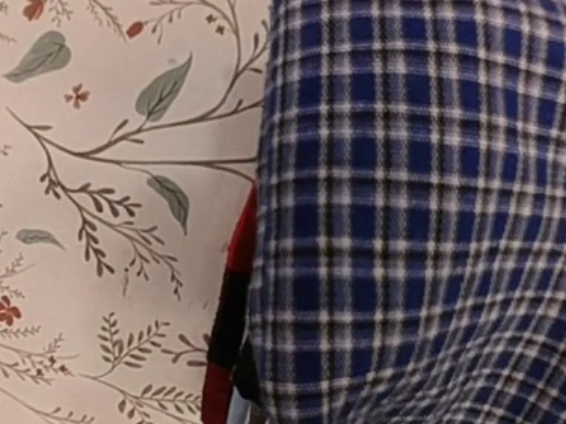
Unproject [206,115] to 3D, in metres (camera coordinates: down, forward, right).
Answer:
(-0.040, 0.210, -0.032)

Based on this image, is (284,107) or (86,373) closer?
(284,107)

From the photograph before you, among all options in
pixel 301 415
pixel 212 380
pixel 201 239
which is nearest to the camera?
pixel 301 415

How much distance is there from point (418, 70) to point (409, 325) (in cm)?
3.6

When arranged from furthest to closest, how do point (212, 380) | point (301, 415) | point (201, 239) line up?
point (201, 239), point (212, 380), point (301, 415)

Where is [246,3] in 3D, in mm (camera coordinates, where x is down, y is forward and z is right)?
(-89, 208, -17)

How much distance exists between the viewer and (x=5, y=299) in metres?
0.21

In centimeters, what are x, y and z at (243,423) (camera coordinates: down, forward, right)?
(7.8, 18.1, -1.6)

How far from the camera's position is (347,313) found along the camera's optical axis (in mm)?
68

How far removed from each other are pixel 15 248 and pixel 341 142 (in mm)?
194

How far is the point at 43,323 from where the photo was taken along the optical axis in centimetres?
21.3

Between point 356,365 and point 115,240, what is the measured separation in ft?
0.54

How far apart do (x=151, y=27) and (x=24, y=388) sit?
174mm

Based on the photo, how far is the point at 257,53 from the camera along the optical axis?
20.9cm

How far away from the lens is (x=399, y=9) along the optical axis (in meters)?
0.07

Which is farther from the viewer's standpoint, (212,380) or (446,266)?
(212,380)

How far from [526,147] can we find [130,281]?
0.18m

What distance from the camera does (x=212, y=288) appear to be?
0.21m

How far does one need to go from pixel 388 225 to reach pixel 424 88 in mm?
20

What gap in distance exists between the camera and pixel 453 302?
0.237ft

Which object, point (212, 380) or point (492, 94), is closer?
point (492, 94)

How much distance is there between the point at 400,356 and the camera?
7.1cm

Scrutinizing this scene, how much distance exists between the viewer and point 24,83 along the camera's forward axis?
8.18 inches
